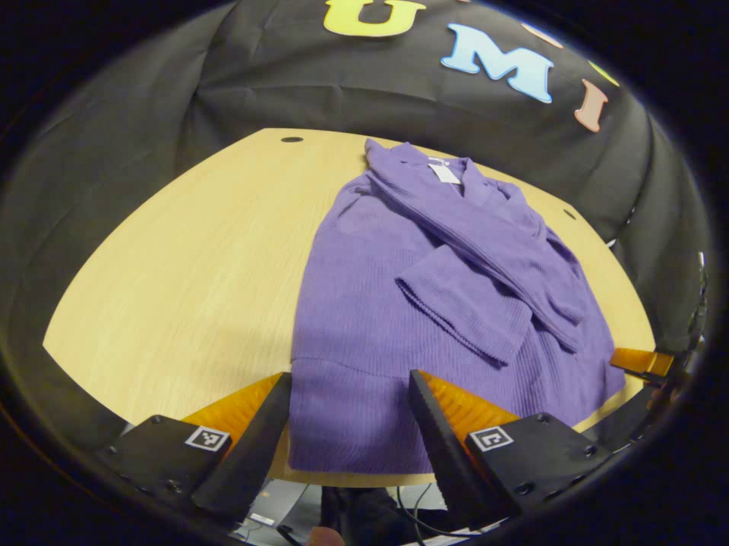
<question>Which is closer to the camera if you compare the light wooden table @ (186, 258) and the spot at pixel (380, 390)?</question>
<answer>spot at pixel (380, 390)</answer>
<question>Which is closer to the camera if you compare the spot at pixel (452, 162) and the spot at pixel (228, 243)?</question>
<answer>spot at pixel (228, 243)</answer>
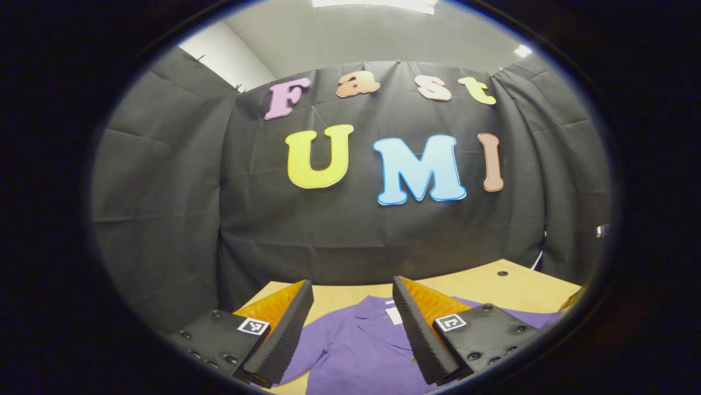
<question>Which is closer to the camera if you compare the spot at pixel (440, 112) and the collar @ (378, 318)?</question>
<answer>collar @ (378, 318)</answer>
